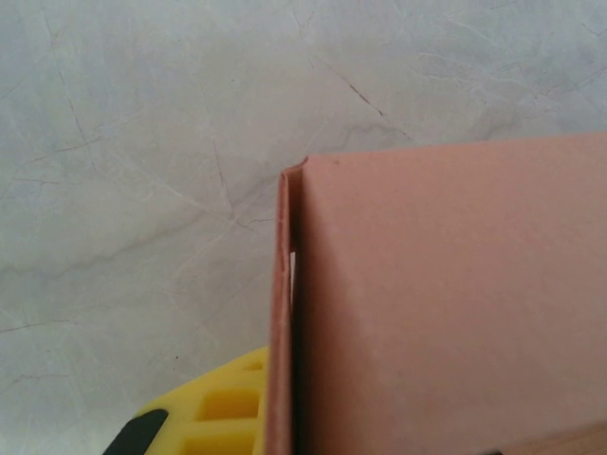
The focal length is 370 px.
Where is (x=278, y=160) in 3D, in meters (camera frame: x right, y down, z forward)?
(-0.007, -0.024, 0.134)

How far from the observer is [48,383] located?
0.361 ft

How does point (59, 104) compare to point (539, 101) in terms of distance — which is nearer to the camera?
point (59, 104)

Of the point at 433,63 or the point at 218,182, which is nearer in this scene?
the point at 218,182

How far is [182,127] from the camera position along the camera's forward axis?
0.129 m

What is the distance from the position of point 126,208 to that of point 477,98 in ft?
0.470

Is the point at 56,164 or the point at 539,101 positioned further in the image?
the point at 539,101

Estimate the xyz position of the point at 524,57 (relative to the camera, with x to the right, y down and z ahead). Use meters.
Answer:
(0.100, -0.075, 0.162)

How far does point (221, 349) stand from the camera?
0.396 feet

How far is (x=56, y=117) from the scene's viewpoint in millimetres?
122

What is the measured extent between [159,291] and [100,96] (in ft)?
0.228

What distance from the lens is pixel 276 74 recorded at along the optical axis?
139 mm

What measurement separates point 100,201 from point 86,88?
0.040 meters

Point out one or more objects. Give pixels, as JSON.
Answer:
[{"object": "paper box", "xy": [446, 294]}]

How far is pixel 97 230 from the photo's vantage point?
0.119 meters

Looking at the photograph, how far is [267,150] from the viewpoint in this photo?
0.134 meters

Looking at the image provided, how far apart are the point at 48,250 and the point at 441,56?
6.43 inches

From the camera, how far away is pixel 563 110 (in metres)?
0.162
